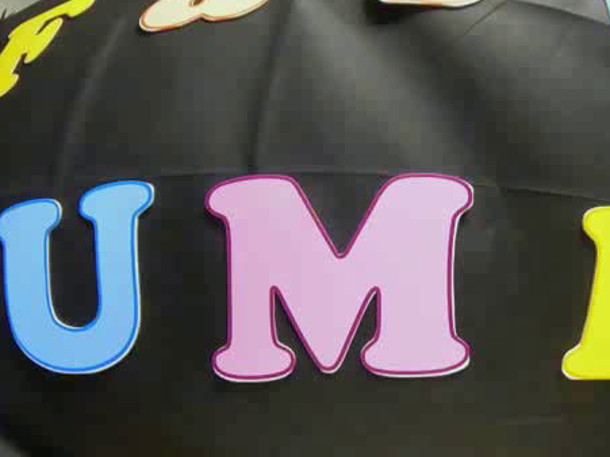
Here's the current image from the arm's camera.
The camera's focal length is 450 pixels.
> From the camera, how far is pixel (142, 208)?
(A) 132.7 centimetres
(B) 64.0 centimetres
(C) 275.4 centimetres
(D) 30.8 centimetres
(B)
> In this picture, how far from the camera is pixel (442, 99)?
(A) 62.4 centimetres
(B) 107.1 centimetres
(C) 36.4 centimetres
(A)
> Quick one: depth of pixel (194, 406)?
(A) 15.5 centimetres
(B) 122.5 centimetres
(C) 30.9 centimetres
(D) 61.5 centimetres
(D)
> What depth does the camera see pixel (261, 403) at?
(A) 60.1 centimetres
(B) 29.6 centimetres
(A)
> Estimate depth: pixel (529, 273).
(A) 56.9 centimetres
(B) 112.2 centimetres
(A)
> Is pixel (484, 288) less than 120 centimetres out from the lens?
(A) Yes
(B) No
(A)
